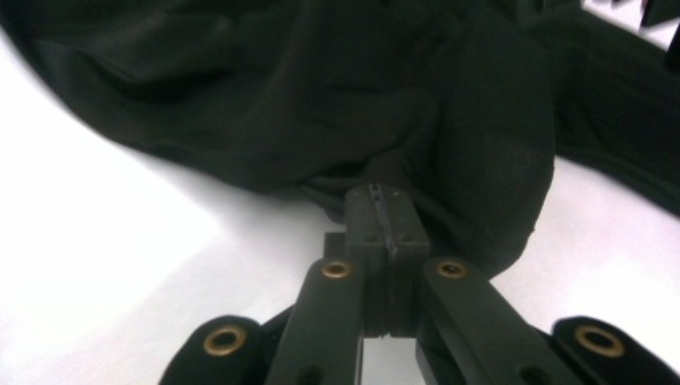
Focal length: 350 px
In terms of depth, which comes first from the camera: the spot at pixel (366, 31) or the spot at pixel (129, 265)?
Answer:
the spot at pixel (129, 265)
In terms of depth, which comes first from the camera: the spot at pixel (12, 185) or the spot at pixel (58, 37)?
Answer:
the spot at pixel (12, 185)
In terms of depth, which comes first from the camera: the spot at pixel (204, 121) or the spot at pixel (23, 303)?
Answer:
the spot at pixel (23, 303)
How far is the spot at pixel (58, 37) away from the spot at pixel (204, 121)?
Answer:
10.4 cm
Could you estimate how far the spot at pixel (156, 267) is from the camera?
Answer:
14.6 cm
